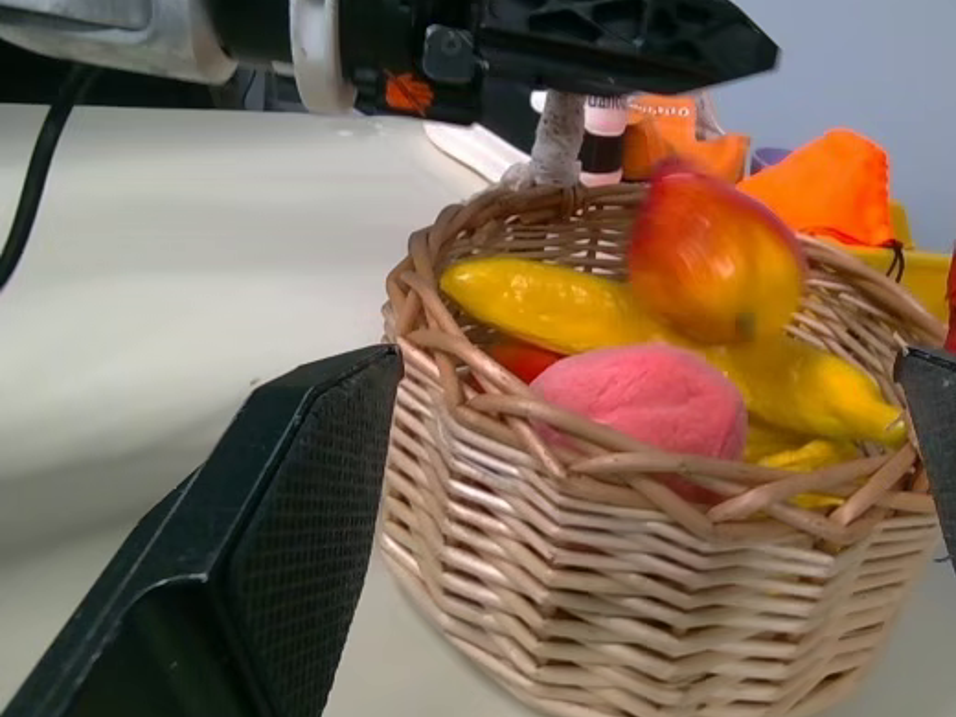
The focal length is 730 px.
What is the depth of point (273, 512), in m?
0.064
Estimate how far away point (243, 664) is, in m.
0.061
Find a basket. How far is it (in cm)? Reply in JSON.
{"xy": [651, 618], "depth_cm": 18.7}
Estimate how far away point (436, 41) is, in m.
0.164
